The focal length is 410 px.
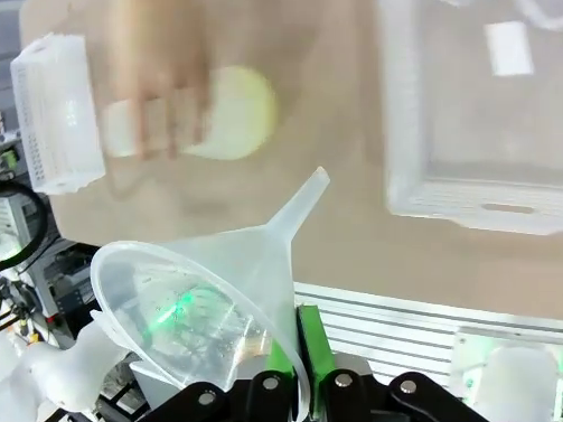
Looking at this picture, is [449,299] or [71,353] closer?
[449,299]

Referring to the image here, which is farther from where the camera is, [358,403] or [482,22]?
[482,22]

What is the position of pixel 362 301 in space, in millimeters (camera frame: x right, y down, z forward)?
(138, 154, 670)

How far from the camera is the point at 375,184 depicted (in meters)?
0.44

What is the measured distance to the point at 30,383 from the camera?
0.67 meters

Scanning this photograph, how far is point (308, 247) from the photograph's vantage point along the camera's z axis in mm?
520

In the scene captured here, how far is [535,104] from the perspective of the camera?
0.32m

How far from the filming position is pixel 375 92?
407 mm

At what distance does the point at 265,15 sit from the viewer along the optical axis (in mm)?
443

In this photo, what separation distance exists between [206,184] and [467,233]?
0.36 meters

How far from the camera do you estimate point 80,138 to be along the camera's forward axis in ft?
2.17

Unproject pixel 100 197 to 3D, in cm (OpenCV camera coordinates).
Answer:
(-36.2, -2.9, 75.4)

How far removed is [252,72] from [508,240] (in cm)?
35.2

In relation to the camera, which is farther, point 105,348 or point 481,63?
point 105,348

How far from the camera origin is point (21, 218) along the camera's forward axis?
5.125 ft

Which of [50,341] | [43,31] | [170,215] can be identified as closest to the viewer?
[170,215]

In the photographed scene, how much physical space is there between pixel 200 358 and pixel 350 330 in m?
0.59

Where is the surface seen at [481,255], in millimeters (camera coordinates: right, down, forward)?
(216, 46, 398)

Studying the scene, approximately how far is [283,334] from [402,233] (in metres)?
0.35

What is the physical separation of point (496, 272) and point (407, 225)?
113 mm

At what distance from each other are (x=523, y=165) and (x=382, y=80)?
6.60 inches

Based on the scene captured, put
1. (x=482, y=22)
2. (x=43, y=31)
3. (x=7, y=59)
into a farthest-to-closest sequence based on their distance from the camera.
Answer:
(x=7, y=59) → (x=43, y=31) → (x=482, y=22)

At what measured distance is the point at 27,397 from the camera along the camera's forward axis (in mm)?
639
